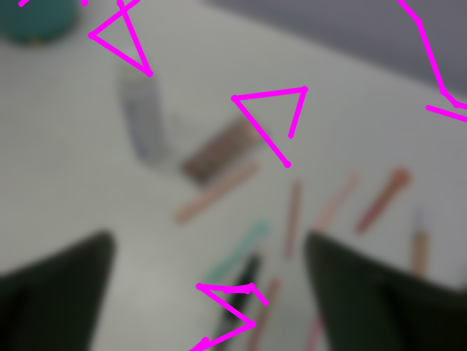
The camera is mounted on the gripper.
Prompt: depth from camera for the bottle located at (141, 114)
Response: 331 mm.

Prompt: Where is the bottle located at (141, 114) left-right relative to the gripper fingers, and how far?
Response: Left: 70 mm.

